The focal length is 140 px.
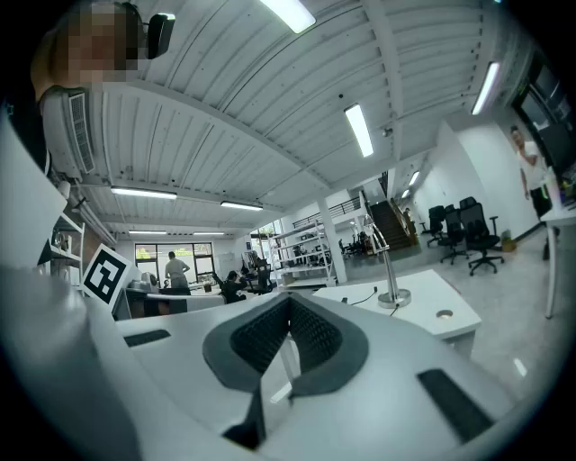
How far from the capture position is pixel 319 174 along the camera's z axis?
3.26 m

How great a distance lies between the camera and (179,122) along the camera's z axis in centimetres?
121.3

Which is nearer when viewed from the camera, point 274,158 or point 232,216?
point 274,158

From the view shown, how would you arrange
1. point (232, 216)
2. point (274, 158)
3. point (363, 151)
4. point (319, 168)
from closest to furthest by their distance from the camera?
point (363, 151) → point (274, 158) → point (319, 168) → point (232, 216)

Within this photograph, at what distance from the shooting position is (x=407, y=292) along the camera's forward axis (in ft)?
1.46

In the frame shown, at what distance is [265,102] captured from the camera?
133.6 cm

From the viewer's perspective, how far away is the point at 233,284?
265.3cm

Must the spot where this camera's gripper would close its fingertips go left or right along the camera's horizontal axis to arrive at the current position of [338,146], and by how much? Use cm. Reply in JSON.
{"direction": "right", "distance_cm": 99.5}

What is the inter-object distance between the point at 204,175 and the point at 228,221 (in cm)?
282.3

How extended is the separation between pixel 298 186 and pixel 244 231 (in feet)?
9.22

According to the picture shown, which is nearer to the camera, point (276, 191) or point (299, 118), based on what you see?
point (299, 118)

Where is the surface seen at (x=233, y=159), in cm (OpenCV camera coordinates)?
(-99.7, -122.1, 220.2)

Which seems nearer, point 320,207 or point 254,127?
point 254,127

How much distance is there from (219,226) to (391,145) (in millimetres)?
5832

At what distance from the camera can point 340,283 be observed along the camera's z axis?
353.2 centimetres

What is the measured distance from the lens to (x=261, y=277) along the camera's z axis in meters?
3.11

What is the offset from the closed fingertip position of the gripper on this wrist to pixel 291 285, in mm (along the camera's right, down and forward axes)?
(75, 1783, 3977)

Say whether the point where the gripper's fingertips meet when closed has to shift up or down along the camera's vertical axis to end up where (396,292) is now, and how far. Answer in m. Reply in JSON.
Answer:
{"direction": "down", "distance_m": 0.224}

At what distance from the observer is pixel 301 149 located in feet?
7.66

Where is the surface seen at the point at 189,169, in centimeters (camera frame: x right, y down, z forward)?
(-183.5, -106.9, 207.0)

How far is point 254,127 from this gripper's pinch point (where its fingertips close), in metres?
2.23

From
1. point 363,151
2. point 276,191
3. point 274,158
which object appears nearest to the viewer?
point 363,151

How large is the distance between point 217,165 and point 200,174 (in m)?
0.43

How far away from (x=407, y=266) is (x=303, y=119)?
12.837ft

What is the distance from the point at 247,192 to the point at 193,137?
1946 mm

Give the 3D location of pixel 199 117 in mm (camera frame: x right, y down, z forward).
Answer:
(-1050, -1291, 1157)

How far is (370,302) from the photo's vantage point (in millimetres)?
559
